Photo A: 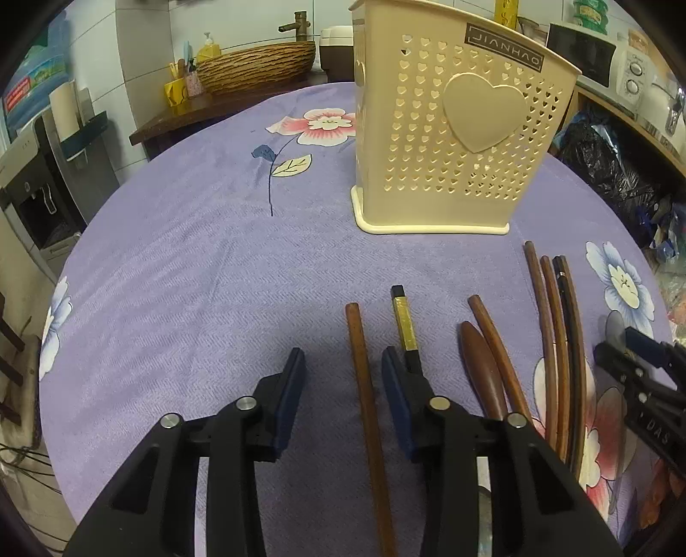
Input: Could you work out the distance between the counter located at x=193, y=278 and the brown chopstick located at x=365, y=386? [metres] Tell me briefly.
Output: ~0.128 m
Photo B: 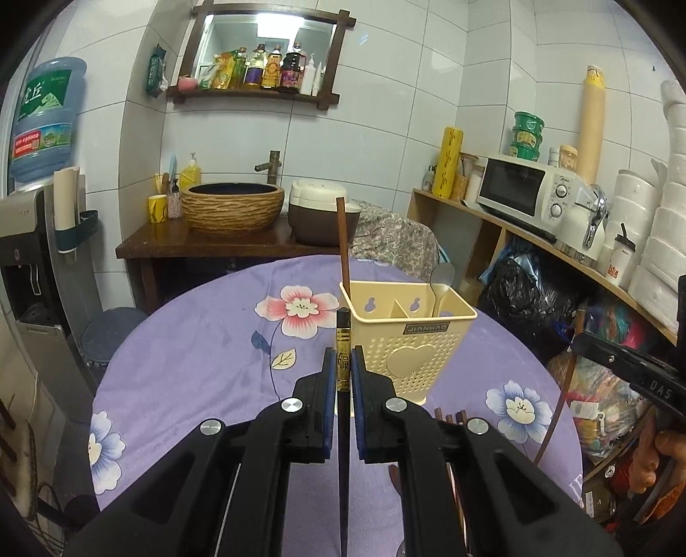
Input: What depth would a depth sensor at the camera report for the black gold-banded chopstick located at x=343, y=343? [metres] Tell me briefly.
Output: Roughly 0.121 m.
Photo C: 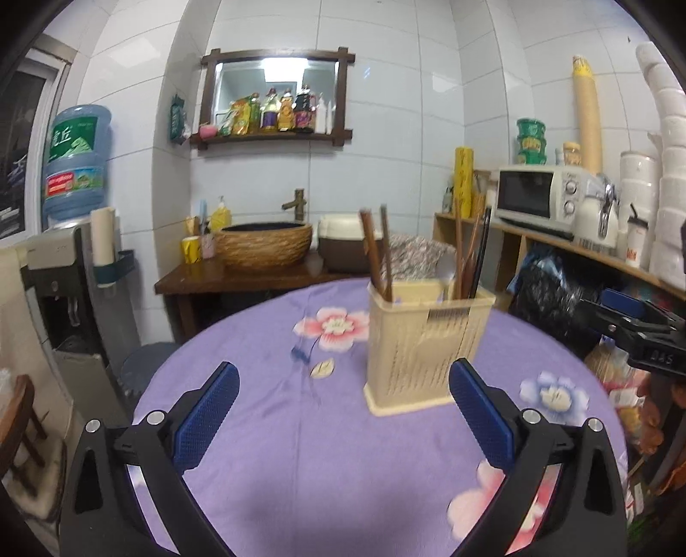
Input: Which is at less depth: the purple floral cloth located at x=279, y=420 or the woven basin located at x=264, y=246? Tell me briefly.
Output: Going with the purple floral cloth.
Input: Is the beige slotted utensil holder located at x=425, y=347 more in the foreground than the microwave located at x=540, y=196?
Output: yes
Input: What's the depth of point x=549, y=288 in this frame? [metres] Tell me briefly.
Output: I'd estimate 0.648 m.
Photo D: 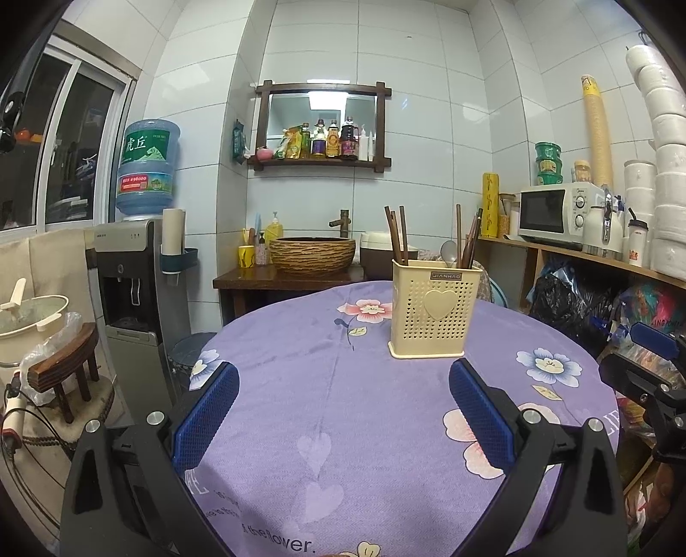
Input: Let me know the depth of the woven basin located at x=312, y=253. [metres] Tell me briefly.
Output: Maybe 1.000 m.
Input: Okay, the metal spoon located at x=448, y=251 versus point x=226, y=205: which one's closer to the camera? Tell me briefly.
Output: Should be the metal spoon located at x=448, y=251.
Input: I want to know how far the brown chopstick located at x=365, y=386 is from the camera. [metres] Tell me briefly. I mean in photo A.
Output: 0.118 m, roughly.
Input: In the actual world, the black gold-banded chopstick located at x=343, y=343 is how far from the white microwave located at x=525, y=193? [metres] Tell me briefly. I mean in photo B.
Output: That's roughly 1.012 m.
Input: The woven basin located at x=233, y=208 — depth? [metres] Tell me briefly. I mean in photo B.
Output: 0.713 m.
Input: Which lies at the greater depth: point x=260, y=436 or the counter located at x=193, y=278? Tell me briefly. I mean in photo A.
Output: Farther: the counter located at x=193, y=278
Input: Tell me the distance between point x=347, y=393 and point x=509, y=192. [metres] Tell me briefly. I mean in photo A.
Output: It's about 0.172 m.
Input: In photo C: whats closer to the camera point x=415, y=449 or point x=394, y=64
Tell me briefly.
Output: Point x=415, y=449 is closest.
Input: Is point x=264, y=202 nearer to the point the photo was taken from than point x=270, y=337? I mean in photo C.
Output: no
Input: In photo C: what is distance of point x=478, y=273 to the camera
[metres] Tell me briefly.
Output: Its depth is about 0.307 m.
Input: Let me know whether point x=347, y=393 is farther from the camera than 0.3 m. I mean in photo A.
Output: no
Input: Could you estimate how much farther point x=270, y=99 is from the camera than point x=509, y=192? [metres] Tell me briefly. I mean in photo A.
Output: Point x=270, y=99 is 0.217 m farther back.
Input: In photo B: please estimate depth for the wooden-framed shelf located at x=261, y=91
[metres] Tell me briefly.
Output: The wooden-framed shelf located at x=261, y=91 sits about 0.807 m away.
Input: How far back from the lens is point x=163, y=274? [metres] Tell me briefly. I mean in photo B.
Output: The depth is 0.789 m.
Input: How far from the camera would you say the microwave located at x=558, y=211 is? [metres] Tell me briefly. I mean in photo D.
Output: Around 0.780 m.
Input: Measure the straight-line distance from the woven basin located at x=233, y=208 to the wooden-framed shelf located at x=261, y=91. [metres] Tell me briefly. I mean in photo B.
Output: Somewhere around 0.561 m.
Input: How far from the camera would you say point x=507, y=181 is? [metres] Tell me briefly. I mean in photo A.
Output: Roughly 0.147 m.
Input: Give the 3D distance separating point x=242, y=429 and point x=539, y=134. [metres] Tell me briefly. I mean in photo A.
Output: Roughly 0.212 m.
